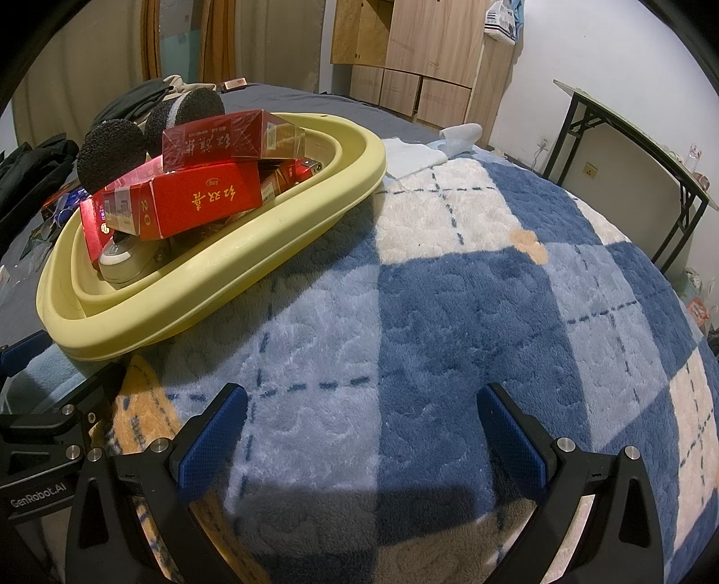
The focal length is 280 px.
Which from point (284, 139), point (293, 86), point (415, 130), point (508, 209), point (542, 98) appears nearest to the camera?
point (284, 139)

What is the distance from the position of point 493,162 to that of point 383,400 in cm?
23.3

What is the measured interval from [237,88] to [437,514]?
747 mm

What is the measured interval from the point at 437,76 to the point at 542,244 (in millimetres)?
1645

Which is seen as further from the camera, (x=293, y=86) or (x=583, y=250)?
(x=293, y=86)

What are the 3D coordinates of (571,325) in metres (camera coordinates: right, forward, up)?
(0.117, 0.123, -0.013)

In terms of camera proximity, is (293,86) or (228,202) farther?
(293,86)

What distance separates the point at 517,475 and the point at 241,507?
0.100m

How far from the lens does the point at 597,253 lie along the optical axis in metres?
0.147

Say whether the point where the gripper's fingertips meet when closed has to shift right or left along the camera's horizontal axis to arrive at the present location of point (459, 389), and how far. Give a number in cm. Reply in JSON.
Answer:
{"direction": "right", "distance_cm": 4.1}

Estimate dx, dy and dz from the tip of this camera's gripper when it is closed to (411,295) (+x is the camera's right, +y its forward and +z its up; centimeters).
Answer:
(2.4, 0.8, 4.0)

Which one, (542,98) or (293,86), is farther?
(293,86)

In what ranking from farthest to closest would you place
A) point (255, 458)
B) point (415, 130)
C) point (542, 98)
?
point (542, 98), point (415, 130), point (255, 458)

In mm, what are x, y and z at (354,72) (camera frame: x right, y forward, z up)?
(-46, 1522, 1672)

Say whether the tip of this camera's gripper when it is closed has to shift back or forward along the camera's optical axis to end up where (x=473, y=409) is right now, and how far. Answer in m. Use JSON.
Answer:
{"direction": "back", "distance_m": 0.024}

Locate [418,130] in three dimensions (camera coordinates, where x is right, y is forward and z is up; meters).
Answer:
(0.066, 0.272, 0.196)

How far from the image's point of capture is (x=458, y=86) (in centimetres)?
113.2

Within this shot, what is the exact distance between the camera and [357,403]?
10.7cm

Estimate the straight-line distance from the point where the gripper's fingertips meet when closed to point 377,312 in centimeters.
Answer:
3.2

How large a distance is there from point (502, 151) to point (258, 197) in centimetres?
194.1

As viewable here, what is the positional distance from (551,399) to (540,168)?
1847 mm

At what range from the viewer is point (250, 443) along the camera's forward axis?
9.4 centimetres

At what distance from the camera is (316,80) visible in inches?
60.97

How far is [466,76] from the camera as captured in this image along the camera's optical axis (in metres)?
1.056

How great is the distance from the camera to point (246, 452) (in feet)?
0.302

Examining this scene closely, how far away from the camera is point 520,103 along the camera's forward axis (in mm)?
1194

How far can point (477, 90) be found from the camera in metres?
1.104
